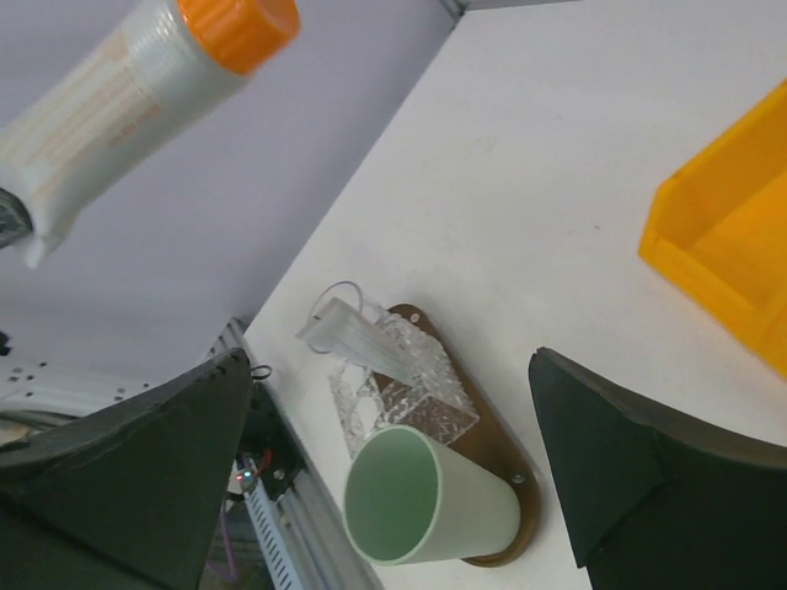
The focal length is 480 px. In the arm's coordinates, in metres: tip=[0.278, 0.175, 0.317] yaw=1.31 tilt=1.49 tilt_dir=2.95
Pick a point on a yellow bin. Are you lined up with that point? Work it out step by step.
Yellow bin: at (715, 239)
Where the gripper would land if lowered vertically: (663, 499)
Gap right in the picture ≈ 0.095 m
Gap up in the picture ≈ 0.190 m
Picture right, in the arm's axes = (cos(yaw), sin(yaw)) = (cos(1.31), sin(1.31)) = (0.258, 0.966)
Picture up, in the arm's axes = (-sin(yaw), cos(yaw)) = (-0.966, 0.258)
Move = gap right × picture right + gap up × picture up = 0.095 × (0.258, 0.966) + 0.190 × (-0.966, 0.258) = (-0.159, 0.141) m
Goal = tip + move = (0.278, 0.175) + (-0.159, 0.141) = (0.119, 0.316) m
Distance to move = √((-0.159)² + 0.141²) = 0.213 m
Lined up (within 0.02 m)? 0.213 ≥ 0.02, so no
